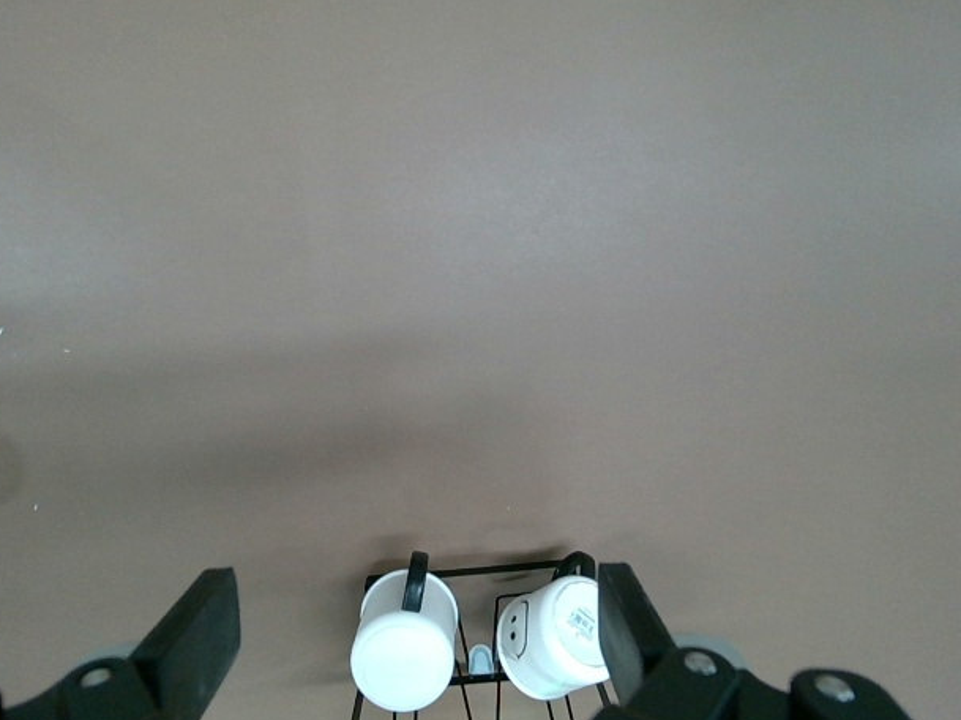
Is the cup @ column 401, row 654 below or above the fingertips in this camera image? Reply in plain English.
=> The cup @ column 401, row 654 appears below the fingertips in the camera image.
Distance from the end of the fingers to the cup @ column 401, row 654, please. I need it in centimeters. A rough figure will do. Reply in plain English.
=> That's about 39 centimeters.
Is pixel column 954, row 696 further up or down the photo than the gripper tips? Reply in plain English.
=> Pixel column 954, row 696 is further down in the photo.
